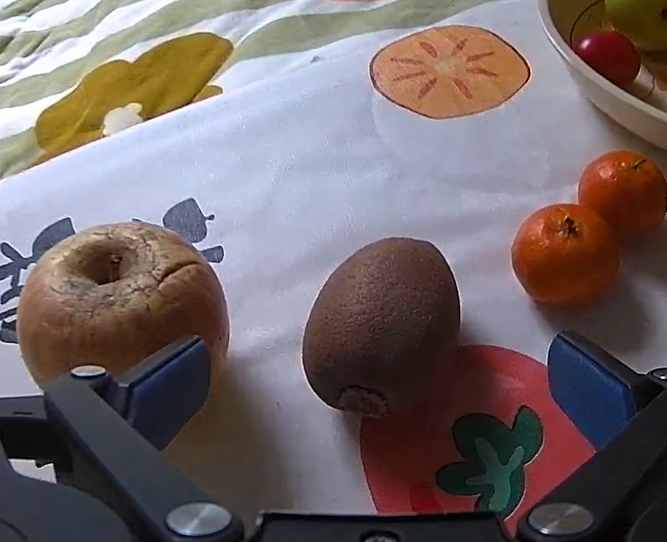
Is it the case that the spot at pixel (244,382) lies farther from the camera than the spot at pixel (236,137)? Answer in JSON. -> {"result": false}
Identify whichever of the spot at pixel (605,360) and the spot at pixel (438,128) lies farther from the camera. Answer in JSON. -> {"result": "spot at pixel (438,128)"}
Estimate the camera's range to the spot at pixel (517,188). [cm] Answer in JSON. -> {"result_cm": 25.7}
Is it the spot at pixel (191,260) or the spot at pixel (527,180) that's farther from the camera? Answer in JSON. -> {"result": "spot at pixel (527,180)"}
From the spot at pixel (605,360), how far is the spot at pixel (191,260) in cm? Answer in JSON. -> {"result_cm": 12.9}
